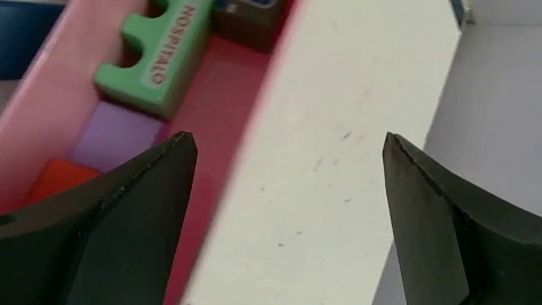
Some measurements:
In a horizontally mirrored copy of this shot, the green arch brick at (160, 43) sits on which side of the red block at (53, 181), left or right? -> Left.
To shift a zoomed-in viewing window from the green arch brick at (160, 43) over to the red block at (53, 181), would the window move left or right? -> Left.
